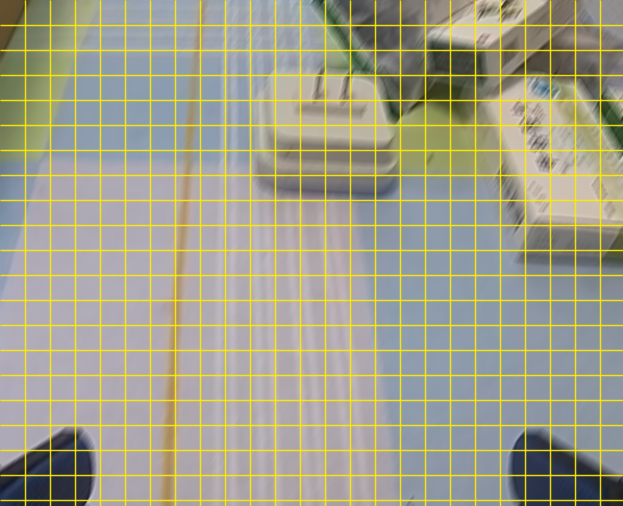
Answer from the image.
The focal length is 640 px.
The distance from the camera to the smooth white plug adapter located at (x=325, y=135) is 28 cm.
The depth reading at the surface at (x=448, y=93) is 36 cm.
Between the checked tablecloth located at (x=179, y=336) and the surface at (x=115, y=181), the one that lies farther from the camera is the surface at (x=115, y=181).
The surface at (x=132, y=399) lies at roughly 21 cm from the camera.
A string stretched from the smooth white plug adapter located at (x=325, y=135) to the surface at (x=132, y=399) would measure 14 cm.
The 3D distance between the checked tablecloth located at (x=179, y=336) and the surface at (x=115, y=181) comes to 9 cm.
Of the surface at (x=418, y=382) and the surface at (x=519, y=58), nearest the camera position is the surface at (x=418, y=382).
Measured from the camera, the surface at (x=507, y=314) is 26 cm away.
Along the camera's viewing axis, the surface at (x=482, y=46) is 30 cm out.
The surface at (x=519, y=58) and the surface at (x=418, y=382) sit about 19 cm from each other.
